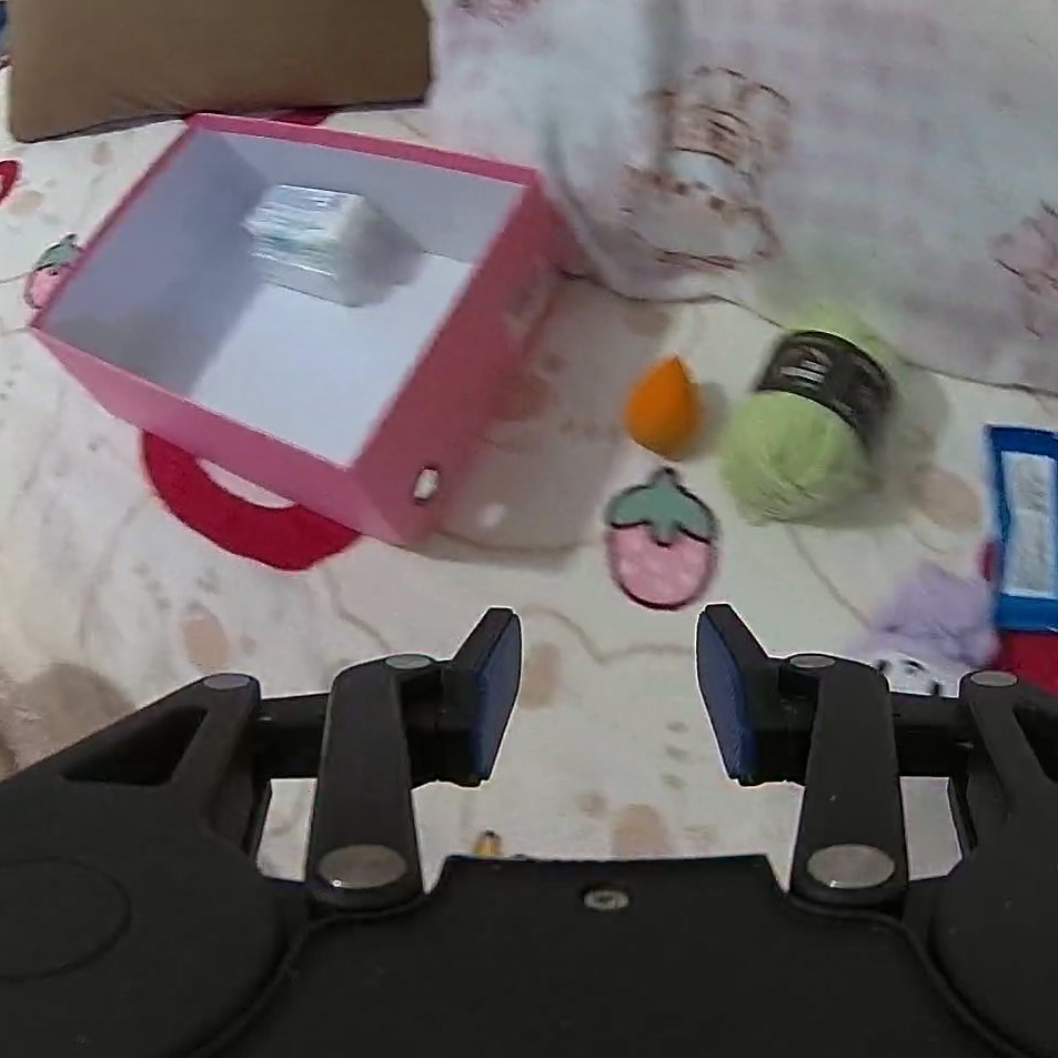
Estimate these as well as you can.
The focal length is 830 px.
> If something is placed just right of the blue snack packet at 1053,529 in the picture, is it on the side of the blue snack packet at 1053,529 that faces the green yarn ball? Return JSON.
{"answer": "no"}
> Seen from the camera, is the motion right or left when the hand shifts sideways from where the blue snack packet at 1053,529 is to where the orange egg-shaped sponge is? Return JSON.
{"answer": "left"}
> If the robot grabbed at the view's centre and missed the green yarn ball, on which side of the green yarn ball did that attempt land, right or left? Return JSON.
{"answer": "left"}
